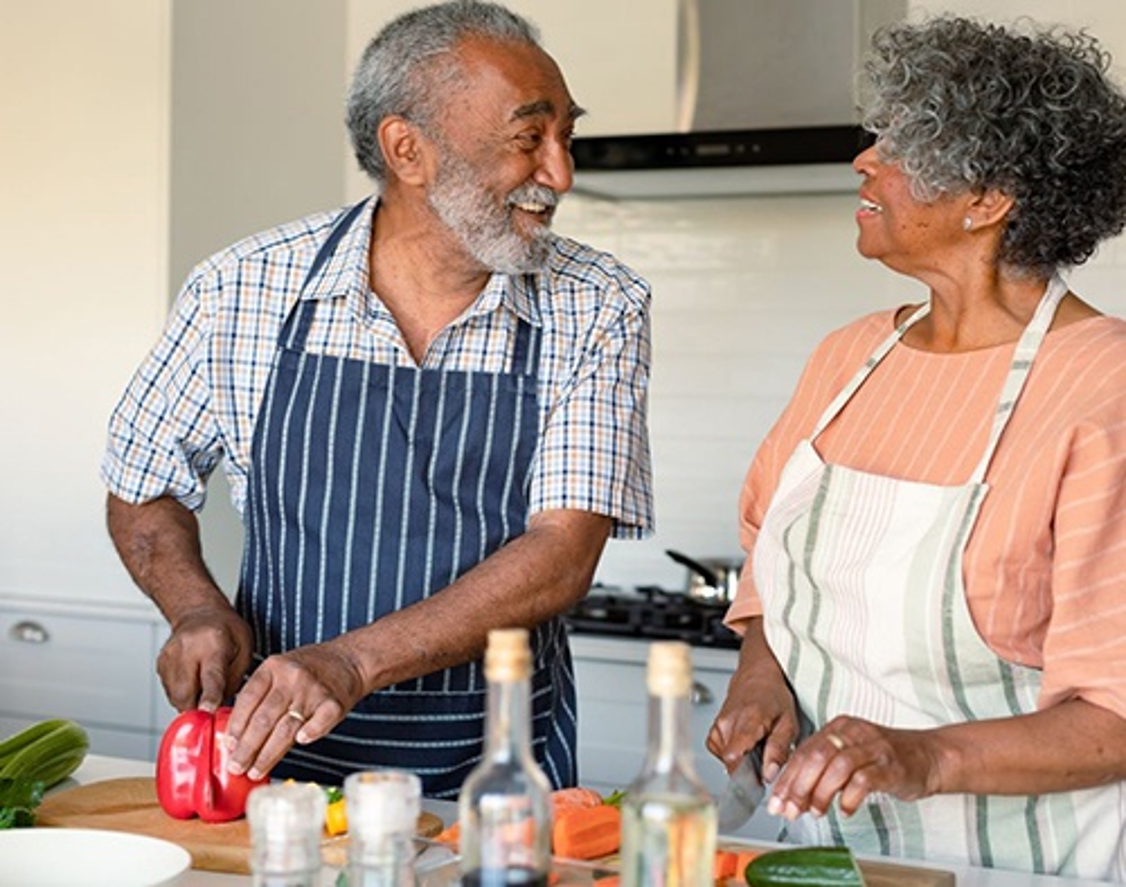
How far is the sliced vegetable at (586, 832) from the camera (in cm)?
168.0
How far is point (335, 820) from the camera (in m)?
1.730
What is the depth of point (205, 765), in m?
1.796
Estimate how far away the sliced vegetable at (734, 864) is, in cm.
158.1
